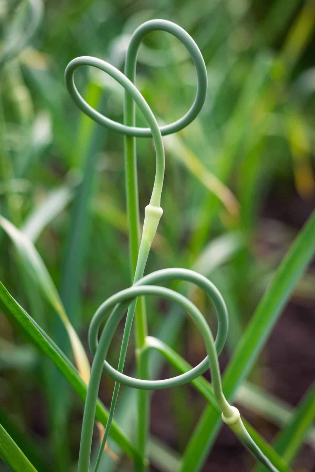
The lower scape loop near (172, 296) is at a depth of 11 in.
